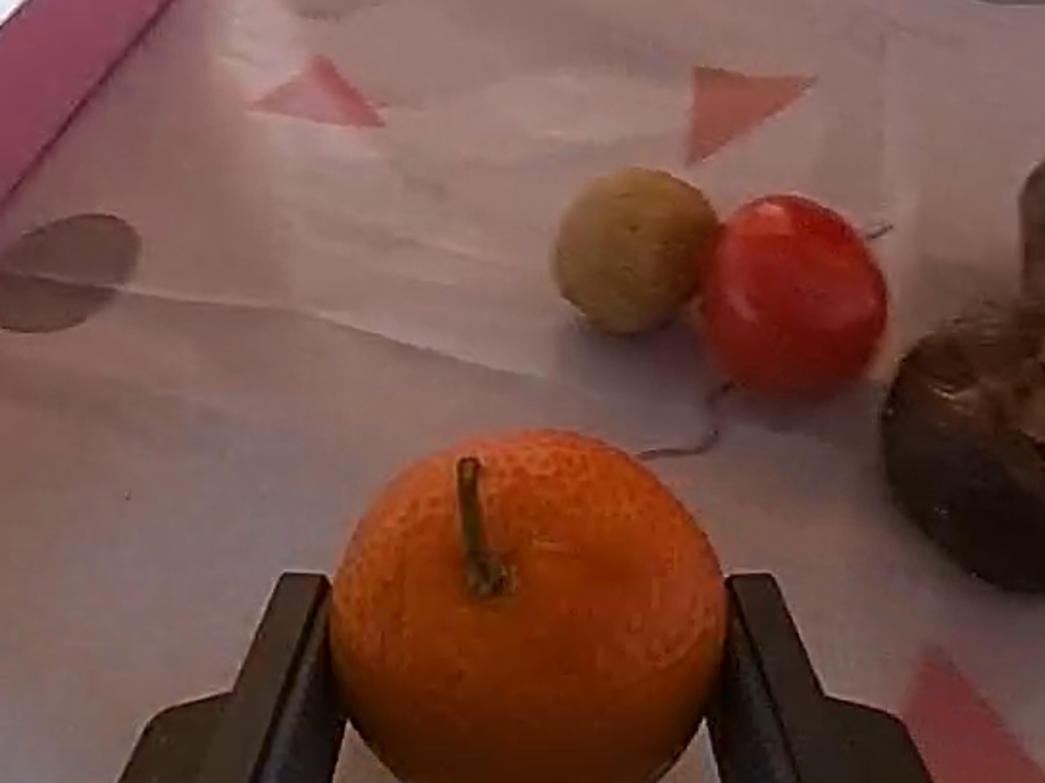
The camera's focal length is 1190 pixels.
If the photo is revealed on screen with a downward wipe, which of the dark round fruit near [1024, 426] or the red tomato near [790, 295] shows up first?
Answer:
the red tomato
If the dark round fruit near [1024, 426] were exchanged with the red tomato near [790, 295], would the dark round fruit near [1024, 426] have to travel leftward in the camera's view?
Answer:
yes
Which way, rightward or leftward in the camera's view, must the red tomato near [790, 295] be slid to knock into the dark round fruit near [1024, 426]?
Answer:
rightward
